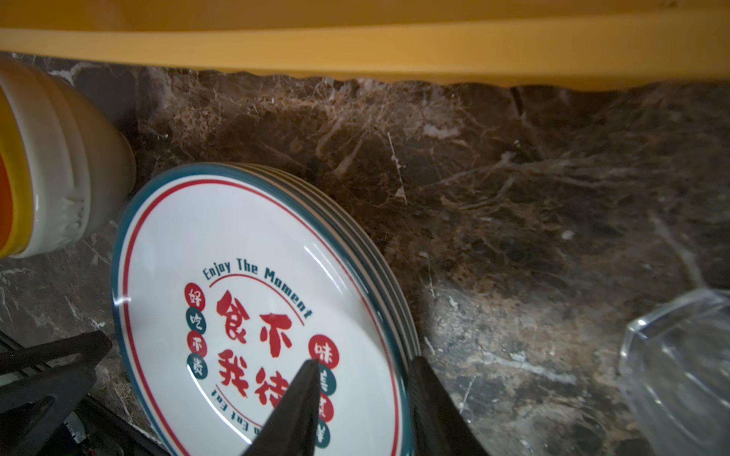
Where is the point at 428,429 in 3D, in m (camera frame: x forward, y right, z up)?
(0.069, 0.017, -0.052)

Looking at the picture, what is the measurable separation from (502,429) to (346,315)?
103mm

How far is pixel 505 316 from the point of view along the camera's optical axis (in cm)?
12.2

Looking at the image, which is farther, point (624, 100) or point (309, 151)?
point (309, 151)

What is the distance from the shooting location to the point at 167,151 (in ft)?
0.611

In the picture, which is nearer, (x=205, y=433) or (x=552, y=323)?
(x=552, y=323)

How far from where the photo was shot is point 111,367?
0.278 meters

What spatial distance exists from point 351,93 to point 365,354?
0.118 m

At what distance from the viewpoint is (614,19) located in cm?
4.0

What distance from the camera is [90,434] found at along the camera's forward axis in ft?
1.002

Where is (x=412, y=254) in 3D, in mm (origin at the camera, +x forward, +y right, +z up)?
(133, 25, -14)

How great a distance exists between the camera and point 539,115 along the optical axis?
4.10 inches

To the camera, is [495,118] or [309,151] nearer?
[495,118]

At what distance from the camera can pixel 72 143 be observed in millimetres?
147

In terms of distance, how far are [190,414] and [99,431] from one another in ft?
0.818

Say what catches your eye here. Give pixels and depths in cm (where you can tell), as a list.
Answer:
- plates (236, 257): 13.7 cm
- clear cup (680, 375)

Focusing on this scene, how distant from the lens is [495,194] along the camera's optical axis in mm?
115

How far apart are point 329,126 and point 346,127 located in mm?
10
